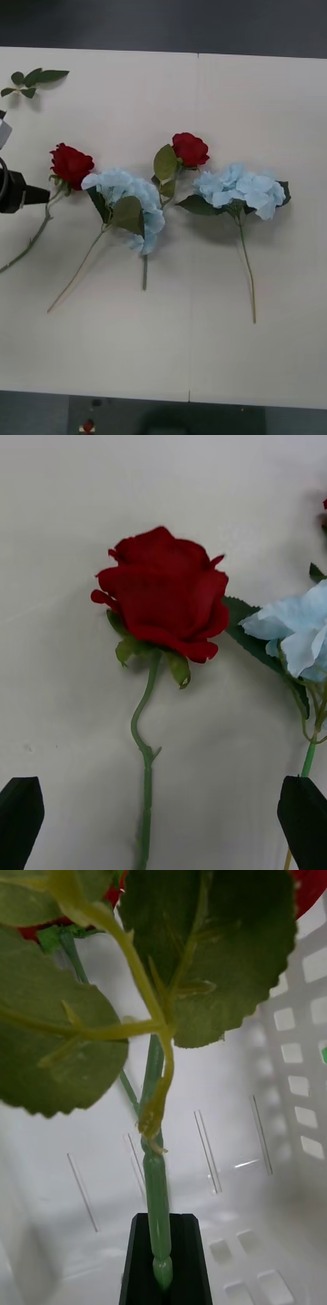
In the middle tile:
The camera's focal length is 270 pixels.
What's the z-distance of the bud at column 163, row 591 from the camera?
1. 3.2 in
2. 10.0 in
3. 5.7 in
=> 3
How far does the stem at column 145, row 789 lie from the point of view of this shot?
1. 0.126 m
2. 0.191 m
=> 2
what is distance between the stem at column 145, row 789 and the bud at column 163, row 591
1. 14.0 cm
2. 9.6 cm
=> 1
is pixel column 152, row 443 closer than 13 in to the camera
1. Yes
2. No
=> 1
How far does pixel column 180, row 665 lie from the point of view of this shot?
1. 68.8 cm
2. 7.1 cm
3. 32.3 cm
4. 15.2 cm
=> 4
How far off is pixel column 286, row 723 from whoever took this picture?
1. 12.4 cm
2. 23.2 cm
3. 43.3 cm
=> 2
